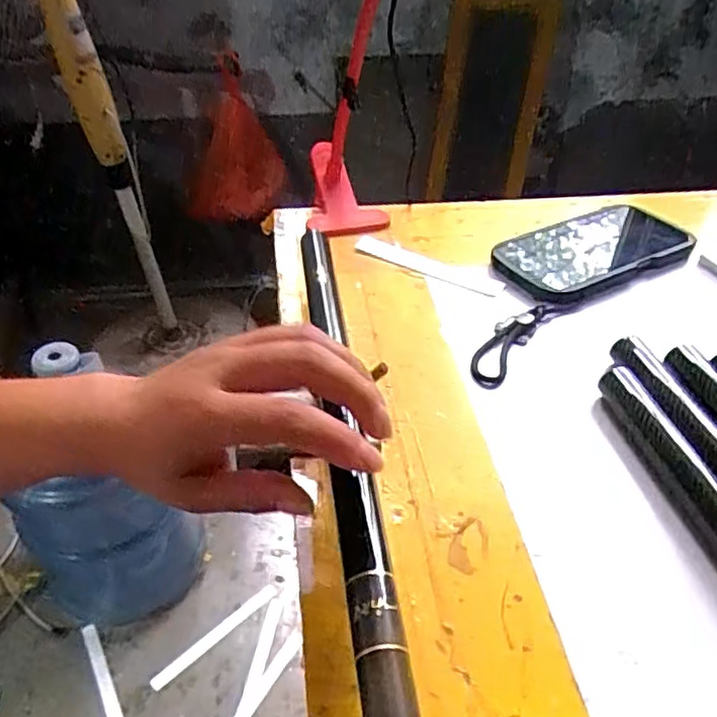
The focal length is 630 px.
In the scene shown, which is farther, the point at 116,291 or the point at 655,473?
the point at 116,291

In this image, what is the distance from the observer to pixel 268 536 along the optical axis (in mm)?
1134

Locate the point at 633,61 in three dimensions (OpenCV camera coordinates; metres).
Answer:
(0.635, -0.688, 1.460)

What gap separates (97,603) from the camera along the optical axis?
1001 millimetres

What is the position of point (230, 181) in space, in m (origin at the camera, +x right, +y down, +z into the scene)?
(-0.299, -0.412, 1.454)

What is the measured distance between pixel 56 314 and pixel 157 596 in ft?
2.216

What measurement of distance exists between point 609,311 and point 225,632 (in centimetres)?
81.8

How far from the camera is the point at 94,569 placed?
0.899 meters

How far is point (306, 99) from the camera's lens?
1.406 metres

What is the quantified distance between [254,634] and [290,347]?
87.3 centimetres

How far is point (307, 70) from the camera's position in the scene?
4.892 ft

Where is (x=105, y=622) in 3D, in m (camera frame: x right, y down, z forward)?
(-0.399, 0.415, 1.004)

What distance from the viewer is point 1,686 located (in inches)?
36.78

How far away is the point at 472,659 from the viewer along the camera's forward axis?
0.915 feet

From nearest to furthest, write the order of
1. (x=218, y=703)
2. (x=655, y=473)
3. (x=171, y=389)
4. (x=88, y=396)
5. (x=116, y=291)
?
(x=171, y=389), (x=88, y=396), (x=655, y=473), (x=218, y=703), (x=116, y=291)

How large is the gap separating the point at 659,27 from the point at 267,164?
3.056 feet

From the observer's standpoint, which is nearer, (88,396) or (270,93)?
(88,396)

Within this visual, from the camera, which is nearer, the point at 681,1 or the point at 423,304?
the point at 423,304

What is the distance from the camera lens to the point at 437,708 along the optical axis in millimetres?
263

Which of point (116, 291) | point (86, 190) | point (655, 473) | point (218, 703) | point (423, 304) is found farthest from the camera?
point (116, 291)

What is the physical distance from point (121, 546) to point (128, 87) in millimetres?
985

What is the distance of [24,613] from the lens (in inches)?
39.52

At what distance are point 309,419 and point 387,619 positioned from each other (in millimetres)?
84
